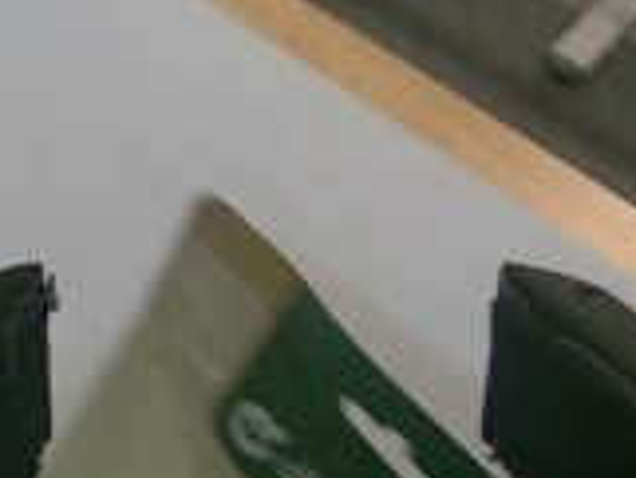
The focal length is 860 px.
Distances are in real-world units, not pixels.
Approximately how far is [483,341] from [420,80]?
159mm

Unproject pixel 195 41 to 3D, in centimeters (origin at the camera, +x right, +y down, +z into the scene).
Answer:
(-6.1, -9.7, 42.4)

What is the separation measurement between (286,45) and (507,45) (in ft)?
3.476

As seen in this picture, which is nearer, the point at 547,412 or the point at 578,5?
the point at 547,412

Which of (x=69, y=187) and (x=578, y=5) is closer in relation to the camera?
(x=69, y=187)

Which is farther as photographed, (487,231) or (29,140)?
(487,231)

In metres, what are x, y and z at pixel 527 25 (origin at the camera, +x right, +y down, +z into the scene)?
(0.334, -0.347, 1.482)

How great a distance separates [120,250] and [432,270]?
13.4cm

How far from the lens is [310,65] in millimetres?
453

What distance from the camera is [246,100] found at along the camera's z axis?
0.409m

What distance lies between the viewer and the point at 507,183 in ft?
1.421

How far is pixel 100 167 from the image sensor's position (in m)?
0.368

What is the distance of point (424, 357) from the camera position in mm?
354

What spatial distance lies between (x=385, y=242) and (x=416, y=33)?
109.4cm

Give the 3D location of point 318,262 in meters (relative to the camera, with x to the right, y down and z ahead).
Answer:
(-0.001, 0.010, 0.367)

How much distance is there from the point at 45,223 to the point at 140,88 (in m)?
0.088

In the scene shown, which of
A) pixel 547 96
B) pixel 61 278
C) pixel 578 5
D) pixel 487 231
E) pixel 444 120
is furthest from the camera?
pixel 578 5

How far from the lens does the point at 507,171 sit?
1.438 feet

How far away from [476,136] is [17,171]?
0.743ft

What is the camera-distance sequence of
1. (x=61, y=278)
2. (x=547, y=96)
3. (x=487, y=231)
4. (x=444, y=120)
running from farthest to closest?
(x=547, y=96) → (x=444, y=120) → (x=487, y=231) → (x=61, y=278)

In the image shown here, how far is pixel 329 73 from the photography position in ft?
1.485

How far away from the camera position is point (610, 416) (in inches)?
3.15

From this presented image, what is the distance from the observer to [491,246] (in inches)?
15.50
